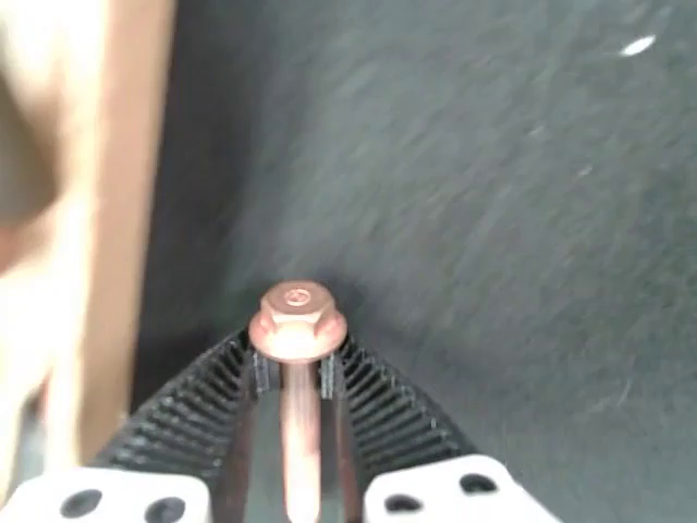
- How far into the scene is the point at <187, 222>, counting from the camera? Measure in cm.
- 12.0 cm.
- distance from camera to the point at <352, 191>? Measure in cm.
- 11.5 cm.
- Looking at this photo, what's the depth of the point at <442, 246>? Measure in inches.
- 4.8 in.
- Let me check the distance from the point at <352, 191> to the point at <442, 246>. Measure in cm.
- 2.7 cm.
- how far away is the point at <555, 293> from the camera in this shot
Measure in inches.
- 5.0 in.
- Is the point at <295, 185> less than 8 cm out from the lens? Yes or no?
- No.
